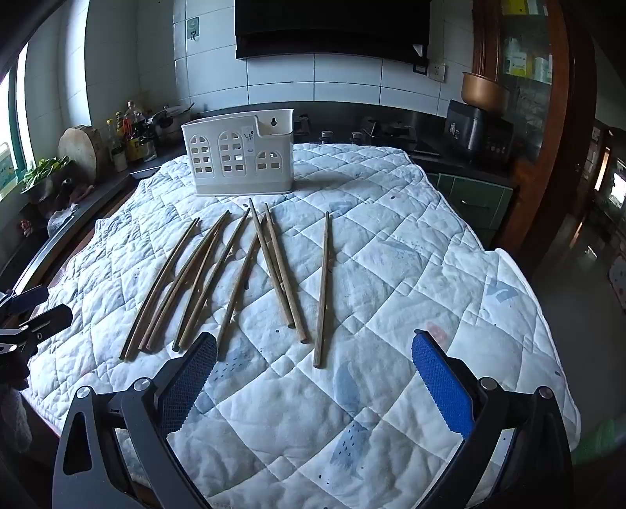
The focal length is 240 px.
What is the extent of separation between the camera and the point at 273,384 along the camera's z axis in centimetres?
17.4

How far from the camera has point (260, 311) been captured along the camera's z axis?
228 mm

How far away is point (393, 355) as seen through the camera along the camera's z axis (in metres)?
0.19

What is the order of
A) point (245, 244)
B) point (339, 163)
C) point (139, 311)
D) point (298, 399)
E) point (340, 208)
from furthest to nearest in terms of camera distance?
point (339, 163) → point (340, 208) → point (245, 244) → point (139, 311) → point (298, 399)

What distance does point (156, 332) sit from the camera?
0.20m

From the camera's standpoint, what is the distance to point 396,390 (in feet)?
0.55

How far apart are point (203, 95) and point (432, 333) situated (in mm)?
1389

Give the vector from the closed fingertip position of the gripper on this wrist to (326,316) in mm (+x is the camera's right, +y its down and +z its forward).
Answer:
(13, 11, 96)

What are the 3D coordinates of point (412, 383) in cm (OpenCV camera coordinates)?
(8.4, 9.7, 17.1)

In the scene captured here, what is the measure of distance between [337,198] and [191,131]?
28.5 cm

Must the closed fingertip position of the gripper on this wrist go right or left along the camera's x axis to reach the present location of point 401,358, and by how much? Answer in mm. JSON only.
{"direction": "right", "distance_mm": 77}

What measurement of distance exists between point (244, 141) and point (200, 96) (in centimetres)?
103.0

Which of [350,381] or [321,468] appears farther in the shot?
[350,381]

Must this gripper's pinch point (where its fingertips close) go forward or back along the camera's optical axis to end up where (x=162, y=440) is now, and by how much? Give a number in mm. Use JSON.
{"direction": "back", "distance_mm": 88}

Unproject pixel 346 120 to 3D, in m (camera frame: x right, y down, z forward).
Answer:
(0.169, -0.728, 1.036)

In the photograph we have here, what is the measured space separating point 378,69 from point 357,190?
0.96 metres

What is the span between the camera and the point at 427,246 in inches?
11.91

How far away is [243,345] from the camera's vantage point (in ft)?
0.66

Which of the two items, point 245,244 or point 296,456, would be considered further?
point 245,244

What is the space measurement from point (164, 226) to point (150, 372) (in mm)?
265

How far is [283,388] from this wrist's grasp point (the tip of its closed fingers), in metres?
0.08

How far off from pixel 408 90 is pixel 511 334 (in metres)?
1.25

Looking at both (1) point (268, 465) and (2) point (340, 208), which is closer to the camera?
(1) point (268, 465)

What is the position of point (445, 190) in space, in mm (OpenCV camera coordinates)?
(479, -275, 741)

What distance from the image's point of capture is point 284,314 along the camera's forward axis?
0.734 feet

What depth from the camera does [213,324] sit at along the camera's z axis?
0.21m

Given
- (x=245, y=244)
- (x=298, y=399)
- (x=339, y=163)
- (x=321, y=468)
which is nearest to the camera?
(x=321, y=468)
